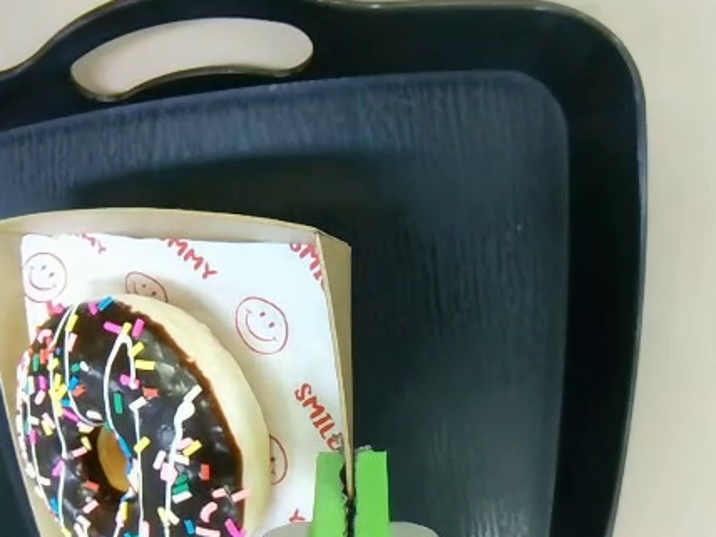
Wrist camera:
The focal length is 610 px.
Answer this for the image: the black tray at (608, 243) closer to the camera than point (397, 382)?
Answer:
Yes.
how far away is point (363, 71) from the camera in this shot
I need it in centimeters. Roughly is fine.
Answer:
Approximately 20 cm.
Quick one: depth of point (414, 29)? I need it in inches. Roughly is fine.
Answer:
Approximately 7 in.
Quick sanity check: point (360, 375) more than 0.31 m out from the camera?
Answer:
No.
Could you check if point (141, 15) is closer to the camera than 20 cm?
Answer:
Yes.
